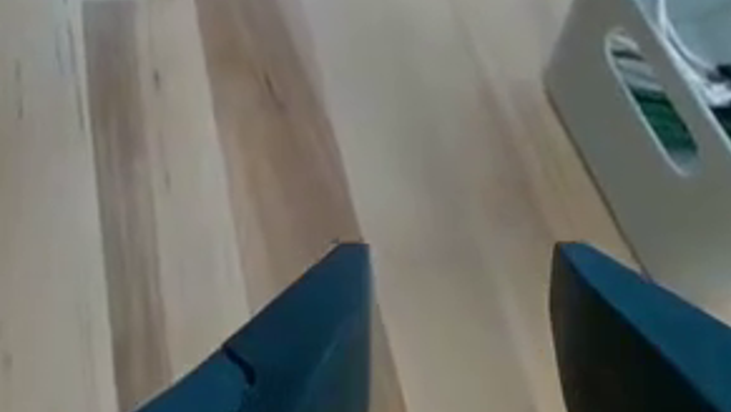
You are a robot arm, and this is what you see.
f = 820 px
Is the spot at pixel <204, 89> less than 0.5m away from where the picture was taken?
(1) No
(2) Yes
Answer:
2
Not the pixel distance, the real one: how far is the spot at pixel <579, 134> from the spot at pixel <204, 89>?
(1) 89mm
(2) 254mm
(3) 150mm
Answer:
3
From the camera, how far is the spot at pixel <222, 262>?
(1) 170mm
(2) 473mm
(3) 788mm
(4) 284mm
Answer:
4
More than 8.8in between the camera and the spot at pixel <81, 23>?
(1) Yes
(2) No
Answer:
1
